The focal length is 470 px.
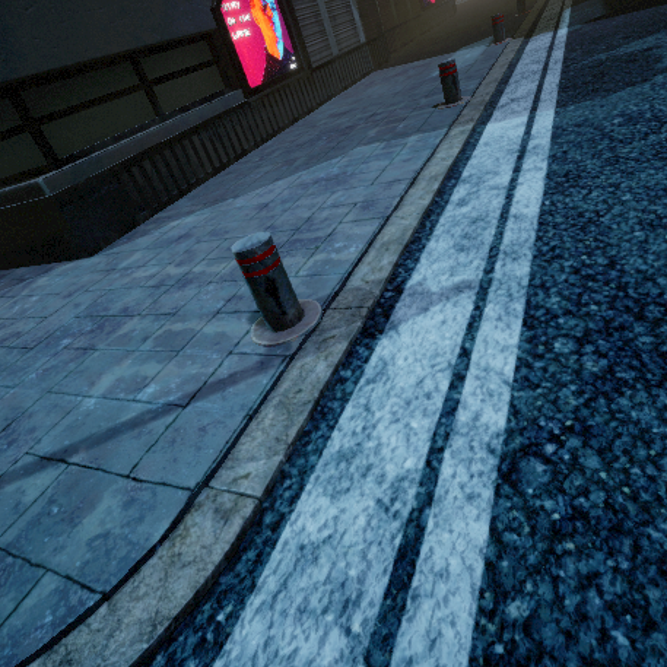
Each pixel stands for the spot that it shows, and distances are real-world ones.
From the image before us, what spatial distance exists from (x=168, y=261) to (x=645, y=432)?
4.03m

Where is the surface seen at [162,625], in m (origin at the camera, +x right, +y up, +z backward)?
(-0.54, -0.91, -1.59)

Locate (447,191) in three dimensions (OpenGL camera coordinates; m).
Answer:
(0.97, 1.22, -3.87)

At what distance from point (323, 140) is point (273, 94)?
2.58m

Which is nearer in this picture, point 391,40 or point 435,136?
point 435,136

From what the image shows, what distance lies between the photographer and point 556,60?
6563 millimetres

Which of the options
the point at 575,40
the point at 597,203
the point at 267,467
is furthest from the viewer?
the point at 575,40

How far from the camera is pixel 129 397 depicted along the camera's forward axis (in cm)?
270

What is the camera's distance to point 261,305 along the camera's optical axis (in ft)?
8.66

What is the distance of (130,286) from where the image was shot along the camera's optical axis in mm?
4230

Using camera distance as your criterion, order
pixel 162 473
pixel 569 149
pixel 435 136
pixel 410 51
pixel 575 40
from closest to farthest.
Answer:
pixel 162 473 → pixel 569 149 → pixel 435 136 → pixel 575 40 → pixel 410 51

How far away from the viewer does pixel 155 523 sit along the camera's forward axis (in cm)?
190

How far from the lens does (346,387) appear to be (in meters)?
2.29

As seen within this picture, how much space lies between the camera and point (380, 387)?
86.5 inches

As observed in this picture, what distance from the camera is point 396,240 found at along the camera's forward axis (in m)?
3.32

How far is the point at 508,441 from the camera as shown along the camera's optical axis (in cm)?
174

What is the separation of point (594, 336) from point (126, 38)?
6769 mm

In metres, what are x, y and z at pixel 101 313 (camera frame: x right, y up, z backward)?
(-1.95, 0.19, -3.92)

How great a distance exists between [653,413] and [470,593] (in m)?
0.87

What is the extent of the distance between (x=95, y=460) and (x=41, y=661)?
864mm

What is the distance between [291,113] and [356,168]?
4.96m

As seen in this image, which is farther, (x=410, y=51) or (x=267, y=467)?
(x=410, y=51)

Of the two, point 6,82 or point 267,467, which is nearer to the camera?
point 267,467
